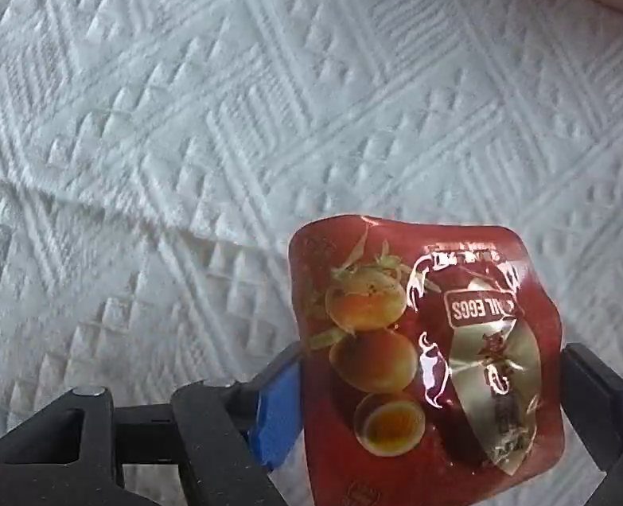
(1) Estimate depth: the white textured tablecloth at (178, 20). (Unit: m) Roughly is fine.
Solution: About 0.23 meters from the camera.
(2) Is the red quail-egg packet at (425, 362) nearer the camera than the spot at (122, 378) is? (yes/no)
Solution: Yes.
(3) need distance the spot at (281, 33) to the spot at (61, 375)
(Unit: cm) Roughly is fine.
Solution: Somewhere around 16 centimeters.
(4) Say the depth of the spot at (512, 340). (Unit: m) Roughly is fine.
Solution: Approximately 0.13 meters.
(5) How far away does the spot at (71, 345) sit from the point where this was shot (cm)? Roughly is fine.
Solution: It's roughly 22 centimeters from the lens.
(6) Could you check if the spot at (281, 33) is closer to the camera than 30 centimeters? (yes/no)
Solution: Yes.
